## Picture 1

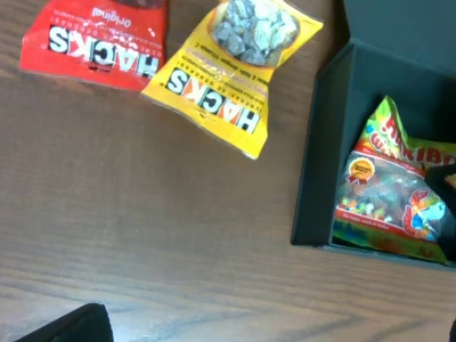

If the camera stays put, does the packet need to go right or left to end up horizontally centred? Right
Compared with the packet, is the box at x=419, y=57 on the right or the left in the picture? Right
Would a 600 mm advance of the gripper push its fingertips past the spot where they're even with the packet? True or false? True
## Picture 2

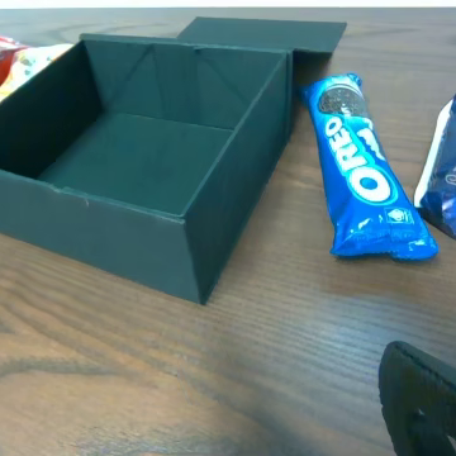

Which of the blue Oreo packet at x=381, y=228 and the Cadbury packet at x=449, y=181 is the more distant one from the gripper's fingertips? The Cadbury packet
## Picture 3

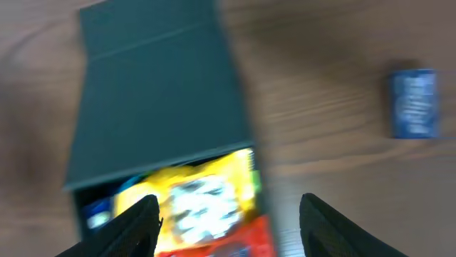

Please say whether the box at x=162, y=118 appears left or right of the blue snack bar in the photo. Left
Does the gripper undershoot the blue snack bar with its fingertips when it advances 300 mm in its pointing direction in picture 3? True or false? False
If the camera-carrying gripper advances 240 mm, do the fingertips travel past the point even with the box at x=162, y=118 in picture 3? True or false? True
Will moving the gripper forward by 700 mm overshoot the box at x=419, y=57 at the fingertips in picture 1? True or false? True
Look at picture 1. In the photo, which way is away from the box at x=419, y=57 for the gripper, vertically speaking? Down
